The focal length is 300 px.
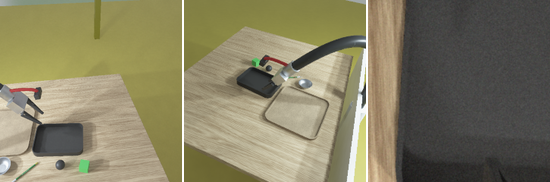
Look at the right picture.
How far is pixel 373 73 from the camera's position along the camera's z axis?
0.701 feet

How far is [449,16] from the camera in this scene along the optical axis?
0.758 ft

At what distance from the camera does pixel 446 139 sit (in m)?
0.214

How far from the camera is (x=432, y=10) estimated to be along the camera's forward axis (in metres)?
0.229

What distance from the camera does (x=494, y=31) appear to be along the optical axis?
0.776 ft

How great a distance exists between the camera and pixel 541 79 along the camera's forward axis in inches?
9.36

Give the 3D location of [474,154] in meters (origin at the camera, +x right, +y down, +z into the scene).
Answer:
(0.011, 0.045, 0.217)

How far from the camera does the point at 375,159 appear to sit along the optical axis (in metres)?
0.204

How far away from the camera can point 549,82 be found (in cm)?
23.9

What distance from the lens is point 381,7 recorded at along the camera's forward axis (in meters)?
0.224
